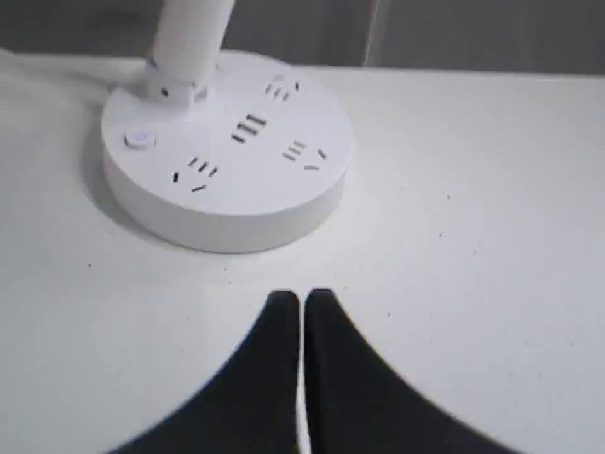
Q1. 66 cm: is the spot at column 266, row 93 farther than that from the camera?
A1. no

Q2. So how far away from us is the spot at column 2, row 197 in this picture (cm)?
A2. 30.7 cm

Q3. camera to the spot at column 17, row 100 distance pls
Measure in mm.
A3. 357 mm

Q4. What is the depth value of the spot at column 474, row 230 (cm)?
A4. 34.9 cm

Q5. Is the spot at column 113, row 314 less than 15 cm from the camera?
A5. no

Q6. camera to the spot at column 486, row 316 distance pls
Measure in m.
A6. 0.309 m

